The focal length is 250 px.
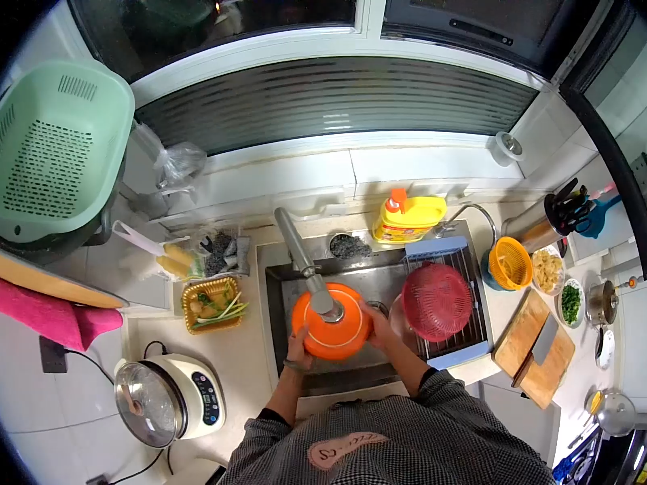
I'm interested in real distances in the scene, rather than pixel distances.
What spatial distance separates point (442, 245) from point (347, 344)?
0.42 meters

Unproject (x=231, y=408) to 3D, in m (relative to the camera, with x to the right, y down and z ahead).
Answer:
(-0.271, 0.464, 0.555)

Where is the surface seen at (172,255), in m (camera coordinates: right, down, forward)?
(-0.260, 0.018, 0.370)

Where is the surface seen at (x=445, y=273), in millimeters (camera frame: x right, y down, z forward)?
(356, 89, 665)

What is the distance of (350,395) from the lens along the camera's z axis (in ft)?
1.75

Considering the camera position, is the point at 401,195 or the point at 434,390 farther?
the point at 401,195

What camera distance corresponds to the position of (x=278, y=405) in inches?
17.57

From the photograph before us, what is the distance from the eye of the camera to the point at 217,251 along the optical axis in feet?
2.04

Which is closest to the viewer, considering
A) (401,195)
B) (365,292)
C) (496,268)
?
(401,195)

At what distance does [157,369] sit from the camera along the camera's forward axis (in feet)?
1.88

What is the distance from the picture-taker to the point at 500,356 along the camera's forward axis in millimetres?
547

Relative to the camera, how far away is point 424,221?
0.53m

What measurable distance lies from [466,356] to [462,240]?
1.206ft

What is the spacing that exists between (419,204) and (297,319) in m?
0.38

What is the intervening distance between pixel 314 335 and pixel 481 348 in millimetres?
512

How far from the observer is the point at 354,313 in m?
0.57

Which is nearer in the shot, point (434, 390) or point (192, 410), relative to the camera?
point (434, 390)

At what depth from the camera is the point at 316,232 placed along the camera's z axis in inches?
27.54

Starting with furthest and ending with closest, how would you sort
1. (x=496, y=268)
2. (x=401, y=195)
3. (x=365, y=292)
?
(x=365, y=292) > (x=496, y=268) > (x=401, y=195)

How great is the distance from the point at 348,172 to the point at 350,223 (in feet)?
0.51

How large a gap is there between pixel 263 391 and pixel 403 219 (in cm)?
57.7

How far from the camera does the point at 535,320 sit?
1.853ft
